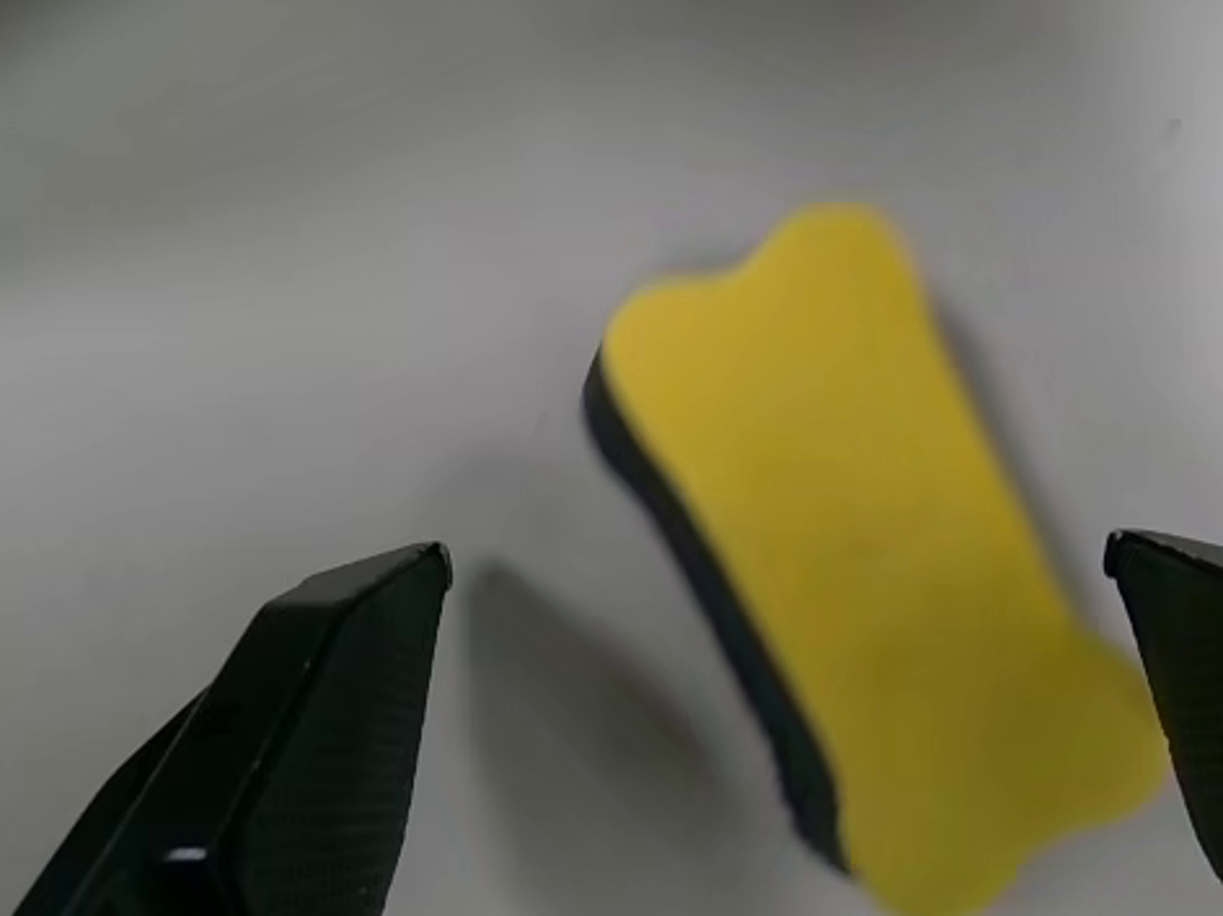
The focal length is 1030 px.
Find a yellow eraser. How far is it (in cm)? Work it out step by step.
Position in the image: (779, 407)
Opposite edges: (709, 277), (1028, 858)
Size in the image = √((1028 - 709)² + (858 - 277)²) = 663 px
True size ≈ 6.6 cm
Depth = focal length × true size / size in the image = 1030 × 6.6 / 663 = 10.3 cm
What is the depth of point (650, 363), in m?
0.101
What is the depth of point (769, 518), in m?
0.101
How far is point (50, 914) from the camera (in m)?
0.055
